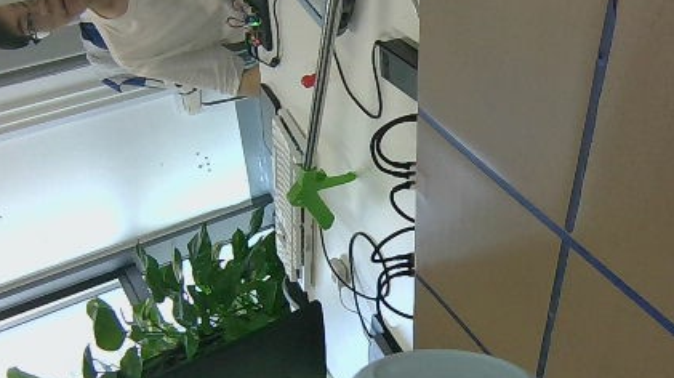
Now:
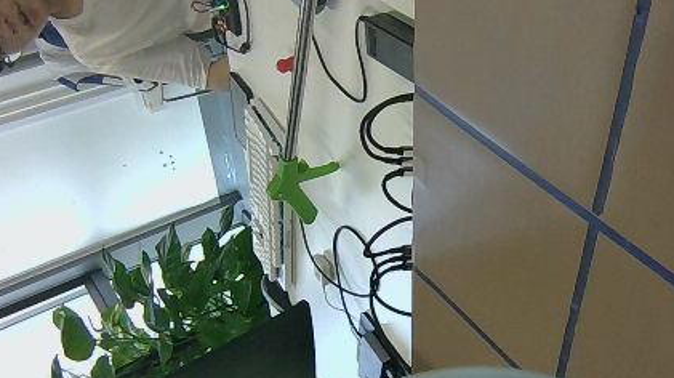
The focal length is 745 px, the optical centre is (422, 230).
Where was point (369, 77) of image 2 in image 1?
[383, 96]
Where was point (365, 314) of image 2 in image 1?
[376, 317]
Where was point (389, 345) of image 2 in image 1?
[397, 346]
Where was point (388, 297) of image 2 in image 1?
[394, 300]
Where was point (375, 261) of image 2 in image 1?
[384, 267]
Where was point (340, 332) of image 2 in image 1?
[353, 333]
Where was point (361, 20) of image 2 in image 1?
[377, 44]
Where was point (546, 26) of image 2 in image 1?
[526, 63]
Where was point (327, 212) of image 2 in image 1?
[344, 219]
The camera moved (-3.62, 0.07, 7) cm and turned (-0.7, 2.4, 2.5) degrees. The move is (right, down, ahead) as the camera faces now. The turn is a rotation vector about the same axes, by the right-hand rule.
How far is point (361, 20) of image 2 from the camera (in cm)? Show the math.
In image 1: (377, 44)
Lens distortion: small
With the camera's turn undone = (377, 44) rotated by (0.7, -2.4, -2.5) degrees = (337, 36)
Shift in x = 337 - 361 = -24 px
Pixels from centre = 337 - 422 = -85 px
Depth = (focal length * move right - pixels from centre * move ahead) / shift = (745 * (-3.62) - (-85) * 7) / (-24) = (-2696.9 - (-595)) / (-24) = -2101.9 / (-24) = 87.6 cm
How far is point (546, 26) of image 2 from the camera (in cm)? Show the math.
In image 1: (526, 63)
Lens distortion: small
With the camera's turn undone = (526, 63) rotated by (0.7, -2.4, -2.5) degrees = (487, 51)
Shift in x = 487 - 546 = -59 px
Pixels from centre = 487 - 422 = 65 px
Depth = (focal length * move right - pixels from centre * move ahead) / shift = (745 * (-3.62) - 65 * 7) / (-59) = (-2696.9 - 455) / (-59) = -3151.9 / (-59) = 53.4 cm
